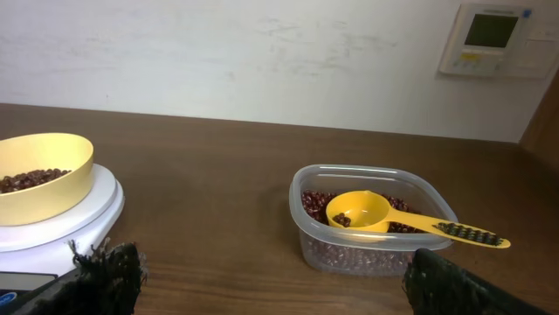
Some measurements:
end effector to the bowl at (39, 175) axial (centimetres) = 21
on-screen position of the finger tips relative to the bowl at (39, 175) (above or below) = below
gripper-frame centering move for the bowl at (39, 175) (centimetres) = 27 to the left, 8 down
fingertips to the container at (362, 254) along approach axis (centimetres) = 13
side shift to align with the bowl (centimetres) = 27 to the left
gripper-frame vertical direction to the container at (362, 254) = down
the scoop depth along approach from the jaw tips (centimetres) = 16
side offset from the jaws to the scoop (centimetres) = 11 to the right
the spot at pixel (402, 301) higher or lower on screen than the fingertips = lower
